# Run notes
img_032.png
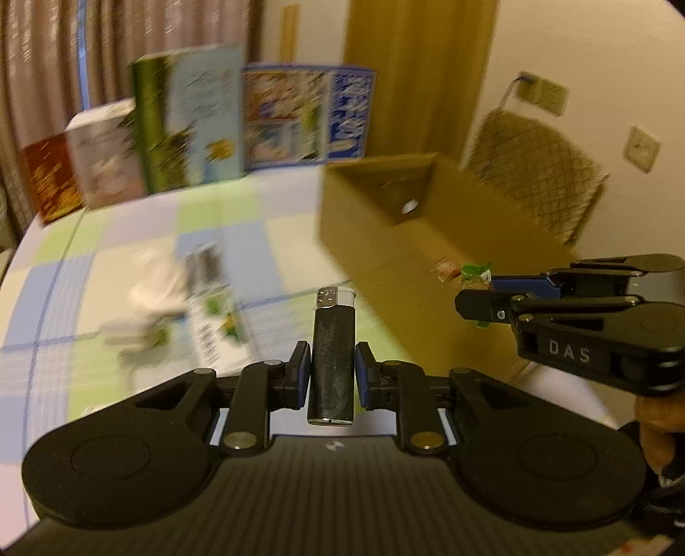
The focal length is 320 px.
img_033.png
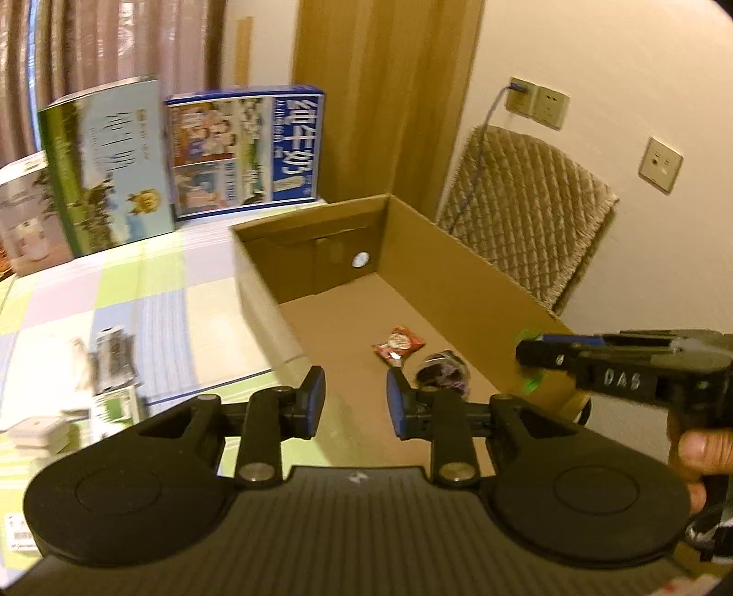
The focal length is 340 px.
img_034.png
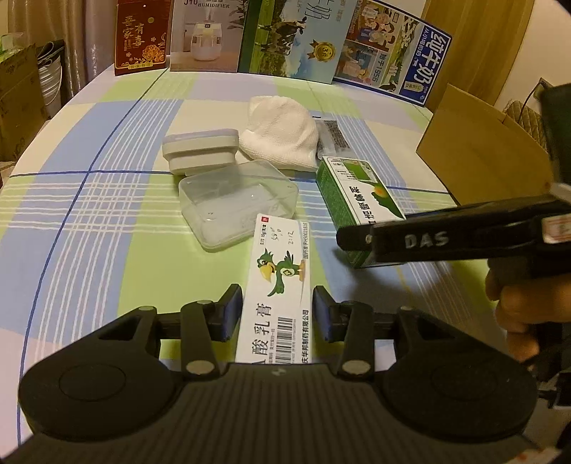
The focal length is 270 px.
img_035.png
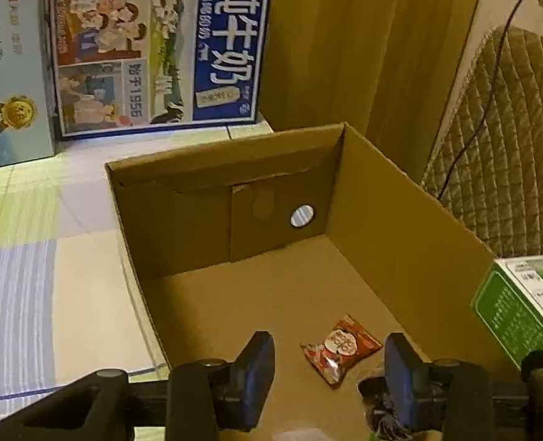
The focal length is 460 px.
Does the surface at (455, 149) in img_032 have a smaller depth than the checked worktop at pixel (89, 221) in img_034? no
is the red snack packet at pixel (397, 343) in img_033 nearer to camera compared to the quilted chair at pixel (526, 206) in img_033 yes
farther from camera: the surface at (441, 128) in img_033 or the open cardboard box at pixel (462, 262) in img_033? the surface at (441, 128) in img_033
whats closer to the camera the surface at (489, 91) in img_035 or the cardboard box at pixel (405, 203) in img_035 the cardboard box at pixel (405, 203) in img_035
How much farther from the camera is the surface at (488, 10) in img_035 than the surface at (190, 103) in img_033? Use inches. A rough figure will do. 13 in
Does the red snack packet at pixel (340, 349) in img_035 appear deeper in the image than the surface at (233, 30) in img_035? no
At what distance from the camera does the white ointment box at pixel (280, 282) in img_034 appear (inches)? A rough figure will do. 6 in
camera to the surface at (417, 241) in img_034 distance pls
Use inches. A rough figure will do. 4 in
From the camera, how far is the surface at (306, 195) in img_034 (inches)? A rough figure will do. 10 in
